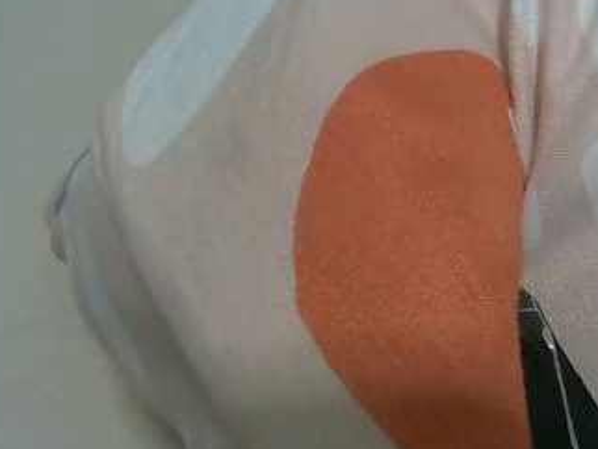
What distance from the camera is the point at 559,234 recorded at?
4.02 inches

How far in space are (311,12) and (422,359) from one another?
54 millimetres

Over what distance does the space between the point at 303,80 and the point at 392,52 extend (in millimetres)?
14

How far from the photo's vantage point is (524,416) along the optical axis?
0.229 feet

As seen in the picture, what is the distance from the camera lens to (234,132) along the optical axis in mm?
93

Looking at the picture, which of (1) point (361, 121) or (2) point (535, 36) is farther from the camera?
(2) point (535, 36)

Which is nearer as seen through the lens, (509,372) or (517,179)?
(509,372)

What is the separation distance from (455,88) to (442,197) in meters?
0.02

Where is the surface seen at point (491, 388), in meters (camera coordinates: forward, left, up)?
(0.069, -0.018, -0.015)

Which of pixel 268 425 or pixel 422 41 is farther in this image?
pixel 422 41

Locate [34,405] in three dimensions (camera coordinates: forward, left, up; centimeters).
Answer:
(44.0, 14.2, -9.9)

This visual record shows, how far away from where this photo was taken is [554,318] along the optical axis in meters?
0.10

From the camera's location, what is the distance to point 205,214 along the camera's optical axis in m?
0.09

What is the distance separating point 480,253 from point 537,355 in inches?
0.48

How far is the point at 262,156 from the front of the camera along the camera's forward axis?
8.8 centimetres

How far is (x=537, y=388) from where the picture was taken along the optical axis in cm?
7.3

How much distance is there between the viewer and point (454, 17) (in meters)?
0.11

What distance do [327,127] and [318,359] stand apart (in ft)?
0.09

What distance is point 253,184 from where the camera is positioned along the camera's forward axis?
0.09 metres

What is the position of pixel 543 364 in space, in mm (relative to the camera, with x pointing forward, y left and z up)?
(75, -25, -14)

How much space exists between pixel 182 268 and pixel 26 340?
41.0 cm
